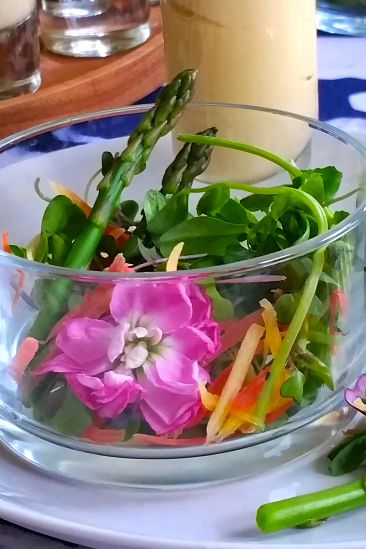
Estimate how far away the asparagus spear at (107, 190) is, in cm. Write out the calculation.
Opposite edges: (188, 69), (29, 336)
Actual span ≈ 8.1 cm
Span in pixels = sqrt((188 - 29)^2 + (336 - 69)^2) = 311 px
Focal length ≈ 1680 px
Depth = focal length * actual span / span in pixels = 1680 * 8.1 / 311 = 43.8 cm
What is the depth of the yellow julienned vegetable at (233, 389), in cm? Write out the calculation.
Opposite edges: (258, 325), (207, 444)
Actual span ≈ 3.0 cm
Span in pixels = sqrt((258 - 207)^2 + (444 - 325)^2) = 129 px
Depth = focal length * actual span / span in pixels = 1680 * 3.0 / 129 = 39.1 cm
